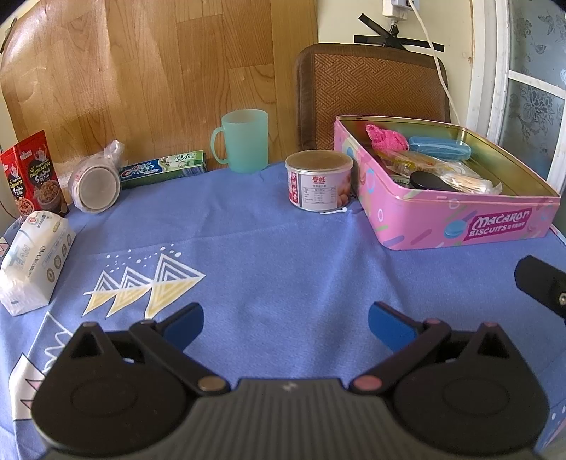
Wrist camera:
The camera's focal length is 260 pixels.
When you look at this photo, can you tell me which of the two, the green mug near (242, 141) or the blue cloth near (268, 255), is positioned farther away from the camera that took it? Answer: The green mug
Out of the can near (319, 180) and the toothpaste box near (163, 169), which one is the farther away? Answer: The toothpaste box
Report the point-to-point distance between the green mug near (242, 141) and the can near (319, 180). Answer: 7.1 inches
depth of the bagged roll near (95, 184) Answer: 13.5 inches
